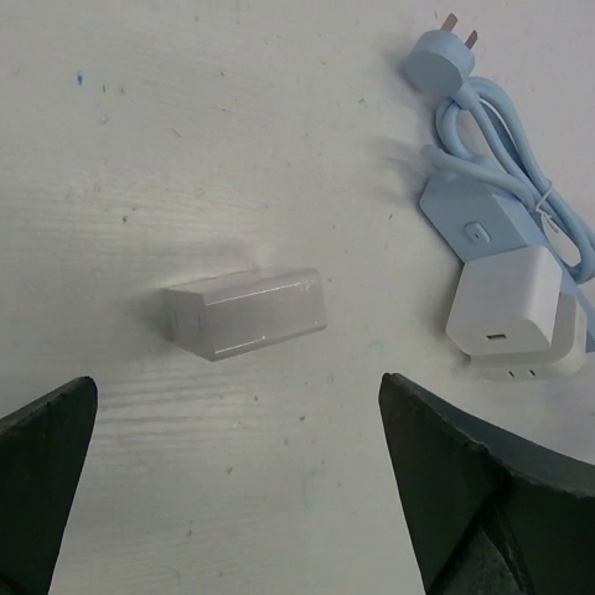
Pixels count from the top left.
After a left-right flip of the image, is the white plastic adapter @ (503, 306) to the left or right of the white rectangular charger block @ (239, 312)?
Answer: left
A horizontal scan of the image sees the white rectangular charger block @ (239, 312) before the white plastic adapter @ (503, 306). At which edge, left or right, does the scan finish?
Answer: right
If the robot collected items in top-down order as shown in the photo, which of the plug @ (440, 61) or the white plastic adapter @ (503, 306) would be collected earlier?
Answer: the plug
